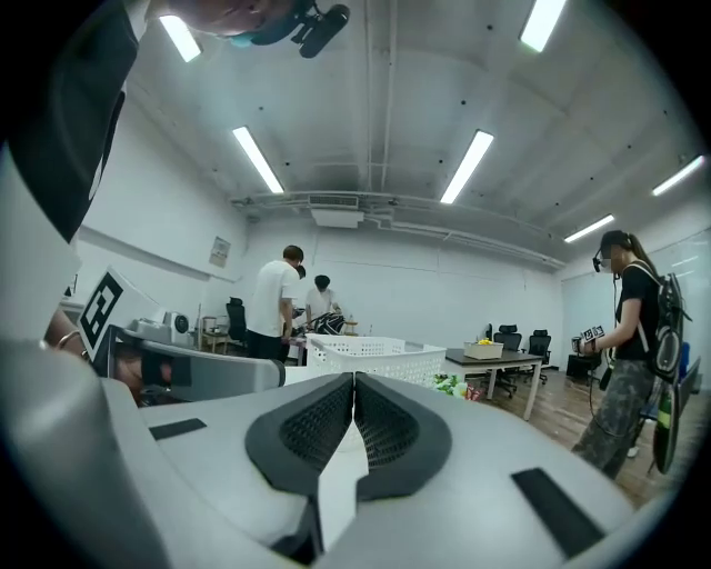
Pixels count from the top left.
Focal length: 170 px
Query: Say the depth of the point at (443, 225).
(A) 212 cm (B) 473 cm (C) 317 cm (D) 707 cm
Result: C
Query: What is the distance between the point at (232, 196) and the point at (443, 225), measured point to point?
(A) 439 cm (B) 98 cm (C) 207 cm (D) 46 cm
Result: A
Query: Report the depth value at the point at (223, 300).
(A) 639 cm (B) 306 cm (C) 1332 cm
Result: B
Query: Tell me the distance between the camera and the point at (232, 196).
(A) 269 cm (B) 567 cm (C) 390 cm
Result: A
